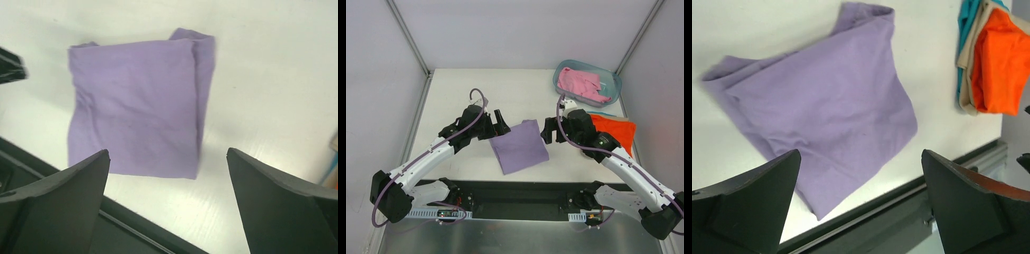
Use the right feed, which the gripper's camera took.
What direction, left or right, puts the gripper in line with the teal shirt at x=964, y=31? right
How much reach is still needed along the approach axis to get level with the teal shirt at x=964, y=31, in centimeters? Roughly 36.0 centimeters ahead of the tips.
